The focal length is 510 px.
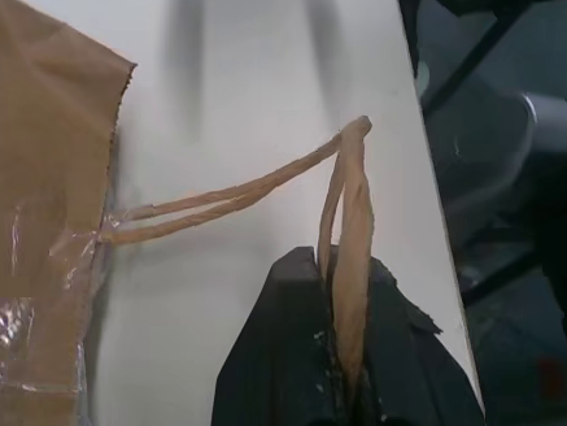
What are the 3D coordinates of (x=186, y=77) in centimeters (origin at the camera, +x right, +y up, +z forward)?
(-4.0, 5.6, 21.3)

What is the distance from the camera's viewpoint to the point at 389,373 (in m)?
0.062

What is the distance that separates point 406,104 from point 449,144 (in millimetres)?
237

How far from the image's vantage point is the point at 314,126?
0.660ft

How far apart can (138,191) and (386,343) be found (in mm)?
120

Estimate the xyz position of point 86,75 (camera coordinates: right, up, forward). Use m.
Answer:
(-0.052, 0.036, 0.134)

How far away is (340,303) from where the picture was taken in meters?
0.072

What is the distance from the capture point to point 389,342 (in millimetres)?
66

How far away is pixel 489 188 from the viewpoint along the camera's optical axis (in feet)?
1.298

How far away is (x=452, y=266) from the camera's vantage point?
17.1cm

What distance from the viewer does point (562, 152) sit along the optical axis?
0.378 m

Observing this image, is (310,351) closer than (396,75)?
Yes

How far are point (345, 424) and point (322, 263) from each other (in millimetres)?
26

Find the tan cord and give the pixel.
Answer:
(347, 253)

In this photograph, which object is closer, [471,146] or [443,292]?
[443,292]

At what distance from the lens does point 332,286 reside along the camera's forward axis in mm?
75

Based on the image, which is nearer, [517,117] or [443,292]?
[443,292]

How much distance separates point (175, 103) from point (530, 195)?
0.984ft
